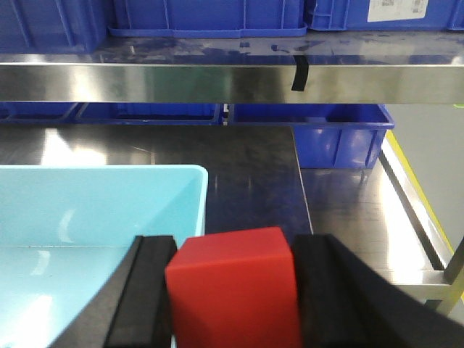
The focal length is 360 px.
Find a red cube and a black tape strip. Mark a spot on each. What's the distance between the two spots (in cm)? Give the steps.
Red cube: pixel (230, 279), depth ≈ 9.2 cm
Black tape strip: pixel (301, 72), depth ≈ 50.2 cm
Difference in the image plane ≈ 18.4 cm
Depth difference = 50.2 - 9.2 = 41.0 cm
Straight-line distance = √(difference in the image plane² + depth difference²) = √(18.4² + 41.0²) = 44.9 cm
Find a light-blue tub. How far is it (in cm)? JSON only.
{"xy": [71, 221], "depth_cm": 35.7}
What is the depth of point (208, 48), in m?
0.601
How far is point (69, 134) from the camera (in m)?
0.558
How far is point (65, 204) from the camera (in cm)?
34.4
